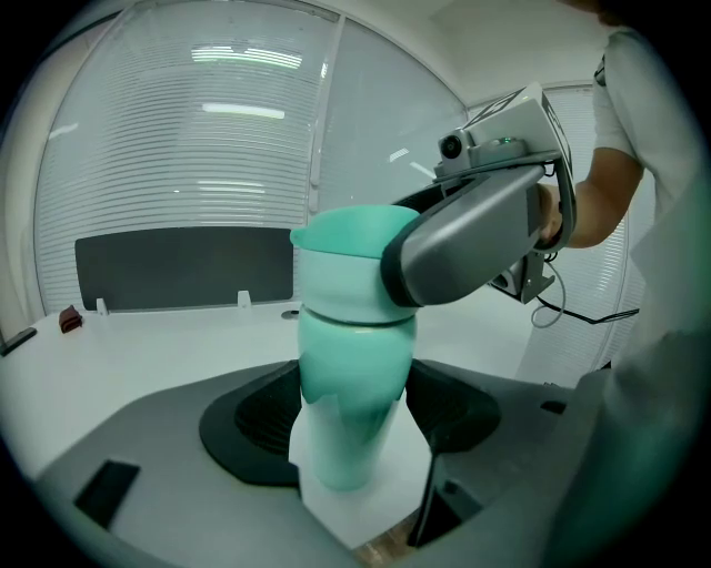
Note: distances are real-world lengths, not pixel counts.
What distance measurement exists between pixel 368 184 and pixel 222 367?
30.36 inches

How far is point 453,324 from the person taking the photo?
471 mm

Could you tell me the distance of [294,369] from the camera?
7.8 cm

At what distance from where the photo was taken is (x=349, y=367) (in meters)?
0.062

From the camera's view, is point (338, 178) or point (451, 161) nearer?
point (451, 161)

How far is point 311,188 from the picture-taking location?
1.791 feet

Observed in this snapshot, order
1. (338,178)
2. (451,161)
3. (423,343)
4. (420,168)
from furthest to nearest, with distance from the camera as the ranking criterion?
(420,168), (338,178), (423,343), (451,161)

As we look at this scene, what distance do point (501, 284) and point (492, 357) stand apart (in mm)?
329

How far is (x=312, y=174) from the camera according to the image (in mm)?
534

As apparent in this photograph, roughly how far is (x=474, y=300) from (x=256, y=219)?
951 mm

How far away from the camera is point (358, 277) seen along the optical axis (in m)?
0.061

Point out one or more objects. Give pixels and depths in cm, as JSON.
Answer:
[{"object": "teal bottle", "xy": [353, 377], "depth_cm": 6.3}, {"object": "lid", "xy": [344, 250], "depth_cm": 6.0}]

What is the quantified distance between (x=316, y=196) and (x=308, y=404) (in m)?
0.622

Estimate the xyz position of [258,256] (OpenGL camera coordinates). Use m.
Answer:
(-0.303, 0.078, -0.482)

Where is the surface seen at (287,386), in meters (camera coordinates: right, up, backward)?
(-0.033, -0.051, -0.070)

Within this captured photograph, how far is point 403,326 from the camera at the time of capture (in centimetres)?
7.4

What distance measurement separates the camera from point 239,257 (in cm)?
45.2

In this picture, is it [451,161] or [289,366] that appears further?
[451,161]
